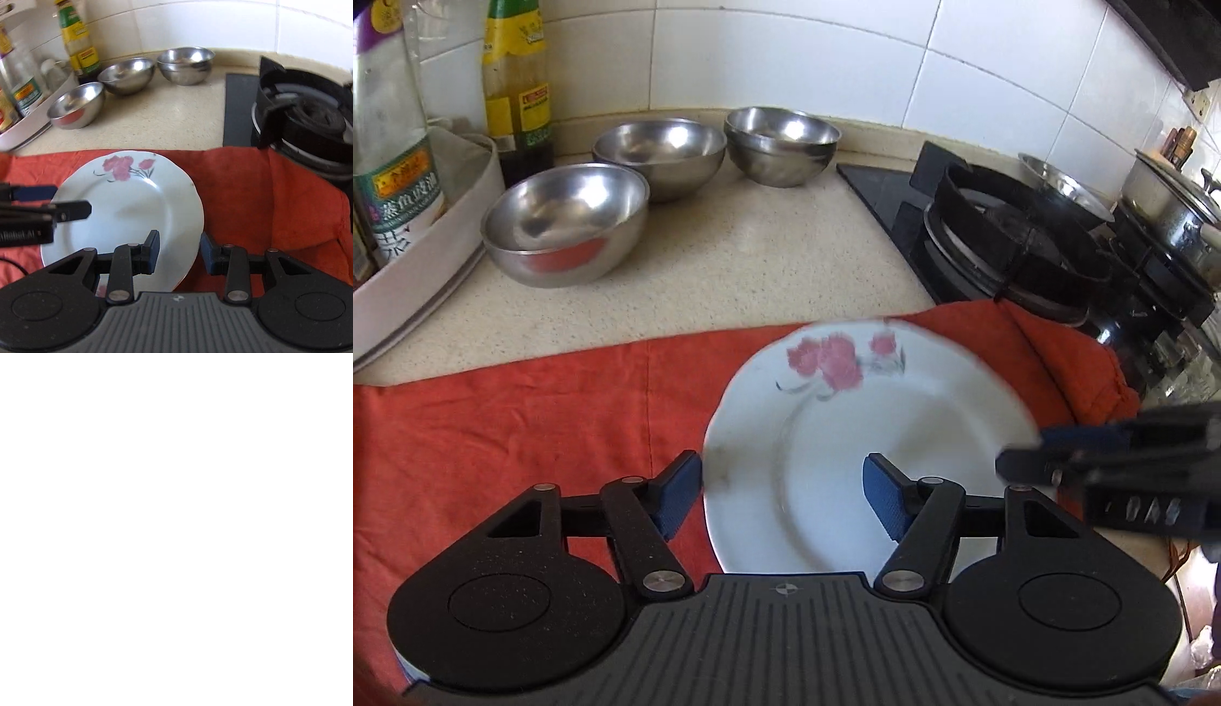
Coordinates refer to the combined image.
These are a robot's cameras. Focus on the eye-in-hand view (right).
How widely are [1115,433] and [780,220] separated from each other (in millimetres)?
293

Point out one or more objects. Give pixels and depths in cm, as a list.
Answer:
- worktop [733, 261]: 28.5 cm

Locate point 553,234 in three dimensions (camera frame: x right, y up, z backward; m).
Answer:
(-0.158, 0.090, -0.233)

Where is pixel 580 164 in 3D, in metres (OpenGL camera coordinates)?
(-0.151, 0.149, -0.244)

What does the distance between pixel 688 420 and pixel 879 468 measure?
0.098 m

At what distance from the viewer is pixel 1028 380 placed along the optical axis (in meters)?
0.245

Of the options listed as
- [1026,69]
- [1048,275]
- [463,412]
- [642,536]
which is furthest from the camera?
[1026,69]

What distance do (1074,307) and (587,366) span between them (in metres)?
0.384

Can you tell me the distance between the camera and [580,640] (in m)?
0.044

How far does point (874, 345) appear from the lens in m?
0.202

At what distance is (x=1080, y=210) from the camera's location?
0.425 meters

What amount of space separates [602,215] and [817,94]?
0.322 m

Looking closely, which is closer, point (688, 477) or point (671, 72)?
point (688, 477)

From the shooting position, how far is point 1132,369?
298 mm

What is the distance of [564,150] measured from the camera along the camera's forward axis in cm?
36.1

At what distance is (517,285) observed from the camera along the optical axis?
237mm

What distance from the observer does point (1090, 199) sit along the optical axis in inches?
19.50

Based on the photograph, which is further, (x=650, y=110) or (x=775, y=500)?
(x=650, y=110)
